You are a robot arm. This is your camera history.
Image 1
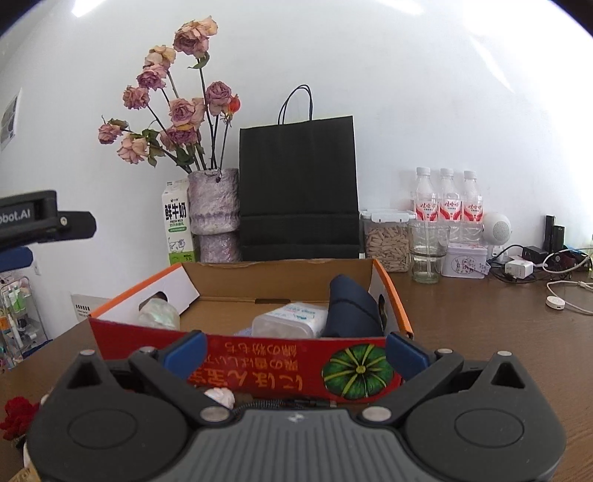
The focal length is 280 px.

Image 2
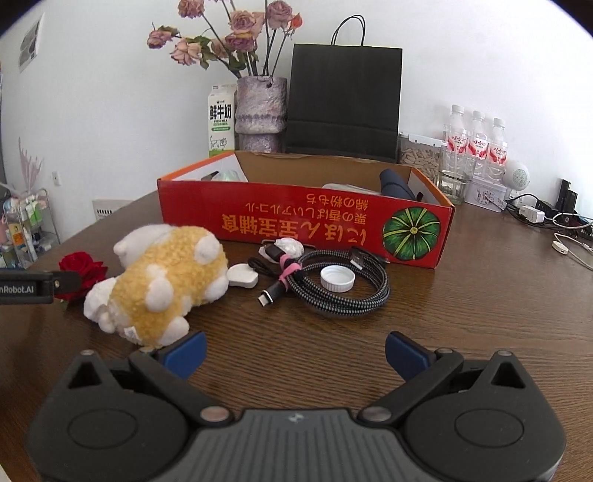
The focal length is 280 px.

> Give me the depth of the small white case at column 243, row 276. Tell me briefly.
Roughly 9.2 in from the viewpoint.
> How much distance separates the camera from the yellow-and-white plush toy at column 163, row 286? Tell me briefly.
Close to 6.2 in.
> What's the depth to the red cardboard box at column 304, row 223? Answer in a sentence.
It's roughly 11.0 in from the lens.
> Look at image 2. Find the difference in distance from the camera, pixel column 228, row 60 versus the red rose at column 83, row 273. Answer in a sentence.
My estimate is 13.2 in.
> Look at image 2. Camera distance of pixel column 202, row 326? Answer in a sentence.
It's roughly 7.7 in from the lens.
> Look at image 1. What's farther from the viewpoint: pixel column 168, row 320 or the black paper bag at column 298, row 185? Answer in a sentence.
The black paper bag at column 298, row 185 lies farther out.
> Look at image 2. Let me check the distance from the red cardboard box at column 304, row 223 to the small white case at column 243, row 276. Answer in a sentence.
They're about 3.5 in apart.
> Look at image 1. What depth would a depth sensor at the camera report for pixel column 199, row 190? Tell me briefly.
Roughly 23.2 in.
